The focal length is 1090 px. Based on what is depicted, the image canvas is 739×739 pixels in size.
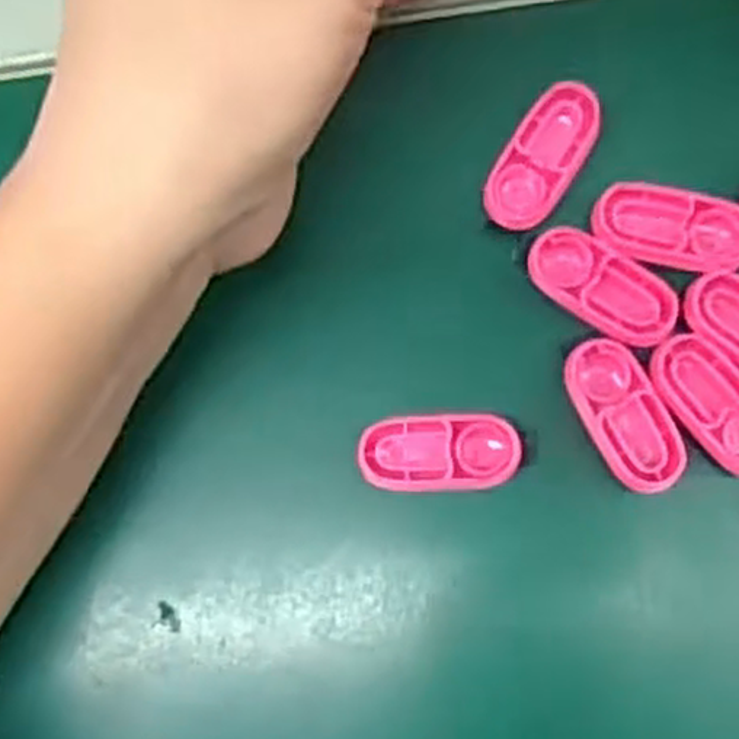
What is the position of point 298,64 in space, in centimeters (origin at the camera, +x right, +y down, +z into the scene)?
(-1.2, -5.1, 18.0)

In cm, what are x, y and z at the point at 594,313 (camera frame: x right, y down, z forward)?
(4.8, -1.2, 23.3)

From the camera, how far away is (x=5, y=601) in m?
0.215

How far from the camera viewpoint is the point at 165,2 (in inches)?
6.71

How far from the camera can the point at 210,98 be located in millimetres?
174

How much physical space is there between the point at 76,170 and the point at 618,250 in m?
0.115

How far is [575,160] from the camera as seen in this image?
0.238m

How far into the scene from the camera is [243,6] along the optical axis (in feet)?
0.568

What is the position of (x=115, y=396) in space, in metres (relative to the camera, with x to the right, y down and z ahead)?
(-0.048, 0.005, 0.205)

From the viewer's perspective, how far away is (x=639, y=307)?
0.765 ft

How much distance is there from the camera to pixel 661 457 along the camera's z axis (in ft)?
0.749

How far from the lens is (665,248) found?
0.232m

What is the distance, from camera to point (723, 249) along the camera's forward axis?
0.232m

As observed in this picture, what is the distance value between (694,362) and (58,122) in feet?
0.447
